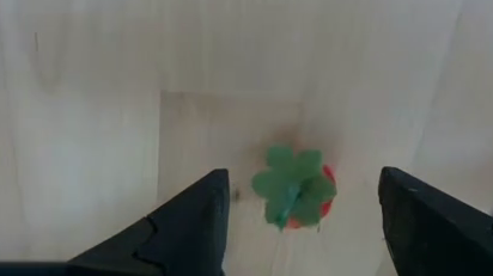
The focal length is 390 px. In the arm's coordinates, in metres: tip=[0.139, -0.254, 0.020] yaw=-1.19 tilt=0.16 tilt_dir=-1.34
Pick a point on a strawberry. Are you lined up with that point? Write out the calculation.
Strawberry: at (296, 186)
Going straight down, the gripper lands at: (272, 138)
Error right in the picture ≈ 0.004 m
Error up in the picture ≈ -0.010 m
Picture right, in the arm's axes = (cos(yaw), sin(yaw)) = (cos(-1.19), sin(-1.19)) = (0.372, -0.928)
Picture up, in the arm's axes = (-sin(yaw), cos(yaw)) = (0.928, 0.372)
Move = error right · picture right + error up · picture up = 0.004 · (0.372, -0.928) + (-0.010) · (0.928, 0.372) = (-0.008, -0.007) m
Target = tip + move = (0.139, -0.254) + (-0.008, -0.007) = (0.131, -0.261) m
Length of the move = √((-0.008)² + (-0.007)²) = 0.011 m
Lined up (within 0.02 m)? 0.011 < 0.02, so yes
